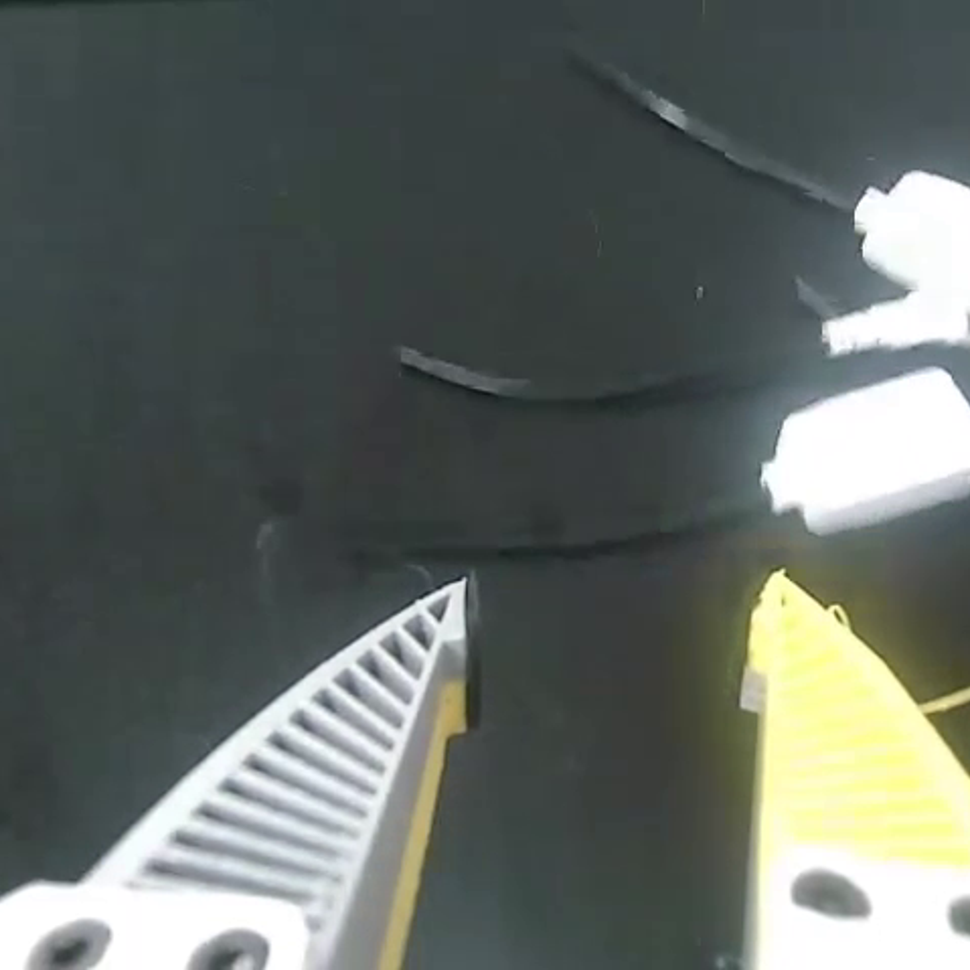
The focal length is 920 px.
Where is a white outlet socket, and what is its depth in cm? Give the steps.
Location: (879, 446)
Endpoints: (855, 390), (892, 516)
Span in the image = √((892 − 855)² + (516 − 390)²) = 131 px
Real span ≈ 3.4 cm
Distance = focal length × real span ÷ span in the image = 920 × 3.4 ÷ 131 = 23.9 cm
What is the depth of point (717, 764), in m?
0.212
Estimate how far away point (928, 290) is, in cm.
28.1
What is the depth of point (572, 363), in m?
0.272
